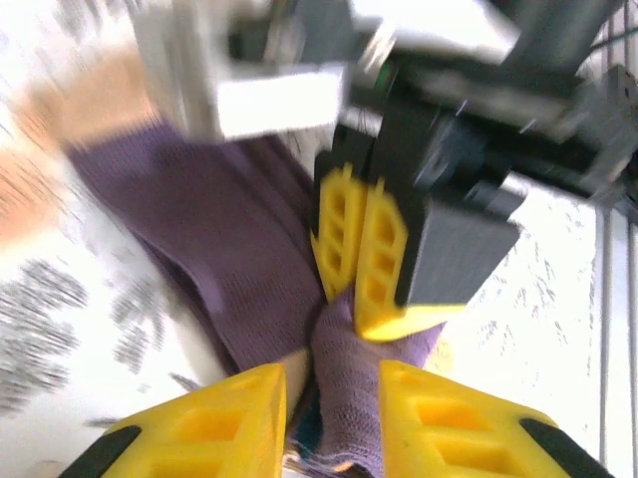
- The surface at (366, 399) is how far from the camera? Measure in m.
= 0.124
- The surface at (91, 311) is how far from the camera? Measure in m.
= 0.136
- The surface at (493, 84) is how far from the camera? Measure in m.
= 0.090
- The surface at (622, 44) is how far from the camera? Measure in m.
= 0.460
- The surface at (290, 56) is how far from the camera? Measure in m.
= 0.068
- The surface at (72, 40) is how far from the camera? Measure in m.
= 0.165
- Quick check: how far is the surface at (91, 311) from the surface at (622, 44)? Measure in m.
= 0.605
